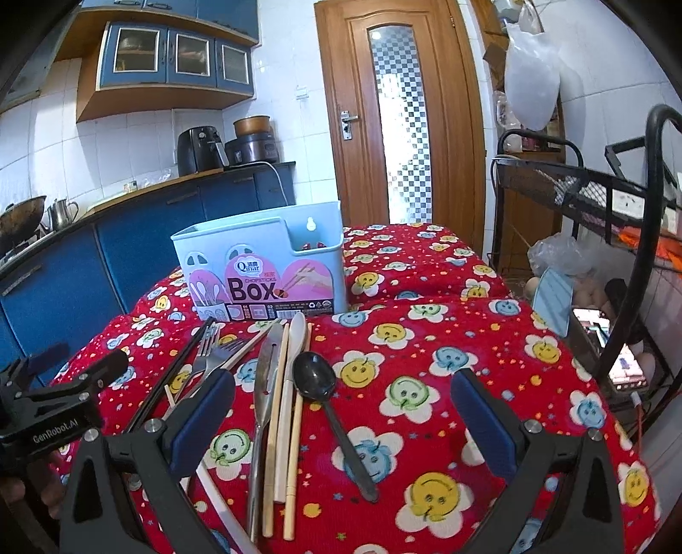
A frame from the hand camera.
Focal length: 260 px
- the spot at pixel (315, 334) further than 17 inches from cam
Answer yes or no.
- No.
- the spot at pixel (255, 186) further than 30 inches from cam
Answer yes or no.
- Yes.
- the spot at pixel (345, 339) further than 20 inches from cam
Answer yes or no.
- No.
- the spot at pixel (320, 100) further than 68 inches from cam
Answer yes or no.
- No.
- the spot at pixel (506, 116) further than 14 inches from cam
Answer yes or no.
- Yes.
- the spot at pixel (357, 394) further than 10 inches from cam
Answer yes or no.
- No.
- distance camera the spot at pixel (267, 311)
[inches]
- 10.7 inches.
